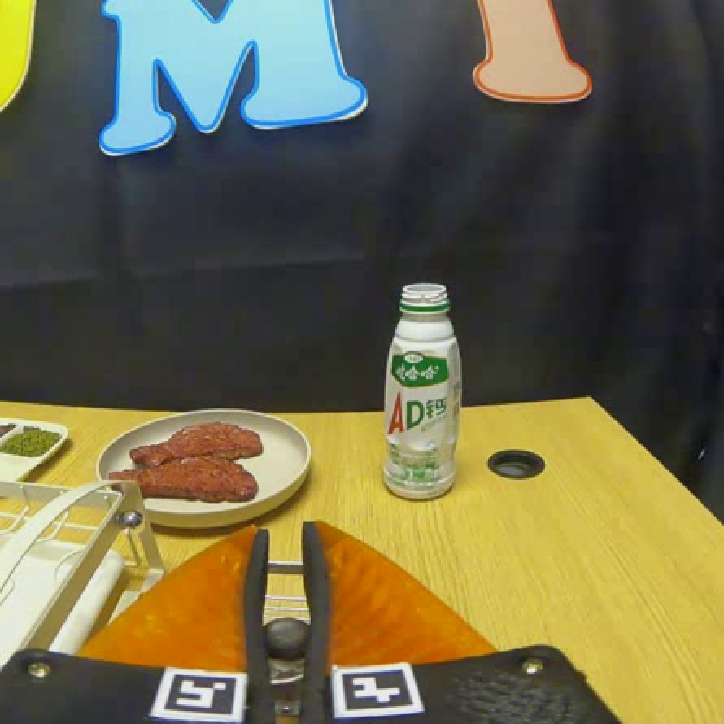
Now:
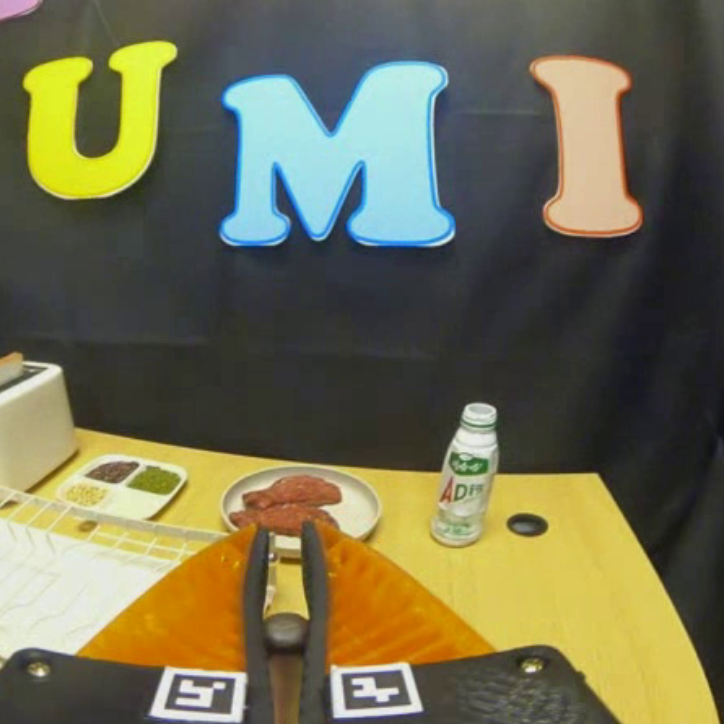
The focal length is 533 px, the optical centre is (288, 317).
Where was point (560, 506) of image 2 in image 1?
[553, 438]
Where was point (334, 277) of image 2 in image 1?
[232, 176]
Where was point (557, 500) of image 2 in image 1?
[547, 431]
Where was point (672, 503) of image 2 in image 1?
[685, 434]
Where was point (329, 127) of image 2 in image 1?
[215, 14]
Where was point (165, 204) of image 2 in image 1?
[41, 125]
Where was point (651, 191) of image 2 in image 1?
[596, 57]
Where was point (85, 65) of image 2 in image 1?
out of view
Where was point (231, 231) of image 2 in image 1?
[112, 140]
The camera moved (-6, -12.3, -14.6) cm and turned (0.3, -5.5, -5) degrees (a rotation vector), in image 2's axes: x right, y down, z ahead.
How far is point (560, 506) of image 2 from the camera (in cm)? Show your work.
In image 1: (553, 438)
Lens distortion: too large to triangulate
Estimated depth: about 61.0 cm
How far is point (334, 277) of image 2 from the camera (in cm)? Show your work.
In image 1: (232, 176)
Lens distortion: too large to triangulate
Estimated depth: about 75.2 cm
